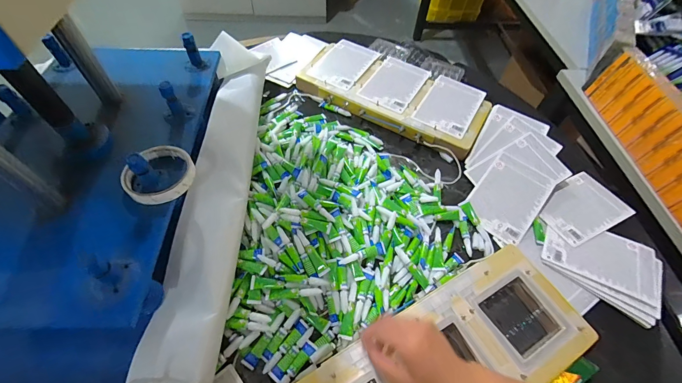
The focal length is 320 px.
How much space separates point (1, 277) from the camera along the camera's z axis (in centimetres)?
35.4

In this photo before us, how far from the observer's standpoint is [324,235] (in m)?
0.527

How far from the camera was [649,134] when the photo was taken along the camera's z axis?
67.0 centimetres

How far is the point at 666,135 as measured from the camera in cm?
64.3

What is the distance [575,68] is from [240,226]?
984 mm

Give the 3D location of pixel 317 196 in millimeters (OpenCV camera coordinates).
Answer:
(-41, 9, 565)

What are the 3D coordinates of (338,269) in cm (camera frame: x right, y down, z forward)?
(-0.4, 12.1, 49.6)

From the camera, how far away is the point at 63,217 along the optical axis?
398mm

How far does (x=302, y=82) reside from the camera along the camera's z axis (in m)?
0.756

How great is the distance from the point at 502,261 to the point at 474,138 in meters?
0.269

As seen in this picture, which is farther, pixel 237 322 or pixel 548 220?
pixel 548 220

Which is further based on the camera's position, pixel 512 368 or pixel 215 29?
pixel 215 29

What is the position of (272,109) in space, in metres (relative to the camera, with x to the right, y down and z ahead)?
(-0.153, -0.185, 0.724)

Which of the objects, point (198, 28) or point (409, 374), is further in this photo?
point (198, 28)

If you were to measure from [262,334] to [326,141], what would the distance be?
37.1cm

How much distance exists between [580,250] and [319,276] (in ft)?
1.457

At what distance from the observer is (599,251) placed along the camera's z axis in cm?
54.4

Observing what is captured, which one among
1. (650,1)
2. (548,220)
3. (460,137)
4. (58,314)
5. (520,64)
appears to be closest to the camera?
(58,314)

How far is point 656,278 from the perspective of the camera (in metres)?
0.526

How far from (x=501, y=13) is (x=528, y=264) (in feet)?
7.665

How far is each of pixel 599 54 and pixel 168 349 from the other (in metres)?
1.098

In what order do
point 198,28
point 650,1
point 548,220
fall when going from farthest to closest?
point 198,28
point 650,1
point 548,220

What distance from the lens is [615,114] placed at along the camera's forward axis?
2.460 feet
